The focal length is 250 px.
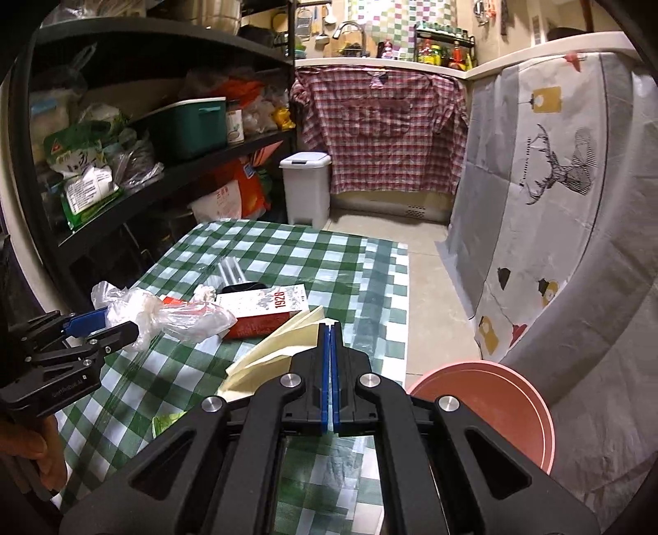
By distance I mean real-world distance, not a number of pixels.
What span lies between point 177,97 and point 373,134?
851mm

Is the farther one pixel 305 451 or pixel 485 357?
pixel 485 357

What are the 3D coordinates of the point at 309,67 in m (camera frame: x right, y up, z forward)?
(-0.092, 0.950, 0.902)

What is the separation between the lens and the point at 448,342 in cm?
66.7

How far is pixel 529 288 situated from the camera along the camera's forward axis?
1.374ft

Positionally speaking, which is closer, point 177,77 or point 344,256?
point 344,256

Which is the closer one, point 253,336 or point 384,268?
point 253,336

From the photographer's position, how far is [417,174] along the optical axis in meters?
1.080

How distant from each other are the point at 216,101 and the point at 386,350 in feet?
2.405

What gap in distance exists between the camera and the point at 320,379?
3.26 inches

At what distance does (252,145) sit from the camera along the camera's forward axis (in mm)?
759

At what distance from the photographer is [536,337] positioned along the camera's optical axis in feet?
0.998

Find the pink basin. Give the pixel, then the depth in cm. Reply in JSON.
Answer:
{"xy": [493, 403], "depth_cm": 29.5}

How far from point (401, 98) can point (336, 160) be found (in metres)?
0.431

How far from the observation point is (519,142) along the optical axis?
16.63 inches

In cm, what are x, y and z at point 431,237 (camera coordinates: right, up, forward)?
(50.6, 16.1, 116.6)

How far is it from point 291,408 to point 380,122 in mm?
1195

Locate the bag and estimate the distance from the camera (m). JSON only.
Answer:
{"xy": [164, 315], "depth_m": 0.187}

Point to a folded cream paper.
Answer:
[271, 350]

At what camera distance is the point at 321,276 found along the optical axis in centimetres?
40.6
